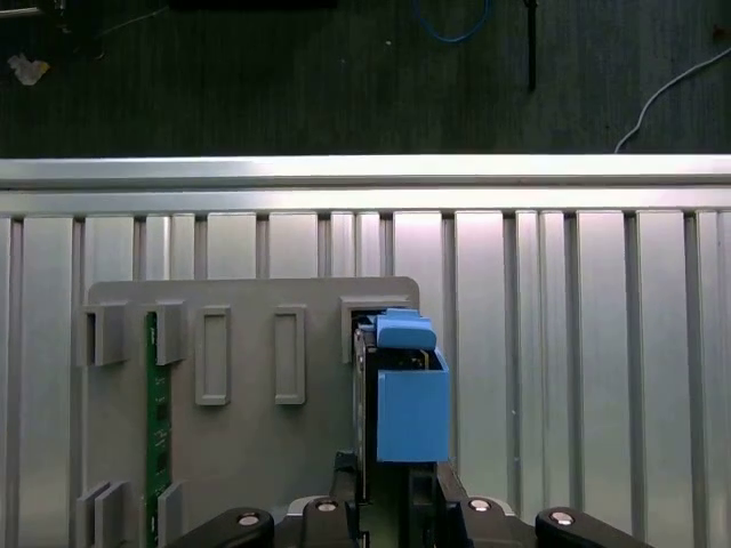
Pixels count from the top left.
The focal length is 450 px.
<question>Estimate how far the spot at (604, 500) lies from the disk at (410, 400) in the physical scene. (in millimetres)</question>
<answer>Approx. 245 millimetres.</answer>
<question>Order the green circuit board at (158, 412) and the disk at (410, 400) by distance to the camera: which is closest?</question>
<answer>The disk.</answer>
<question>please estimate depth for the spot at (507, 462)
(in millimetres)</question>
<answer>Approx. 287 millimetres.</answer>
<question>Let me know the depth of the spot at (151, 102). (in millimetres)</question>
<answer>Approx. 1101 millimetres.</answer>
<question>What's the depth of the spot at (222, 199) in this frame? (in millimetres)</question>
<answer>Approx. 288 millimetres.</answer>
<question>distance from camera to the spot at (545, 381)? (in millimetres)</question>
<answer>Approx. 288 millimetres.</answer>
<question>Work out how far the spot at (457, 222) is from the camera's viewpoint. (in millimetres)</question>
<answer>Approx. 289 millimetres.</answer>
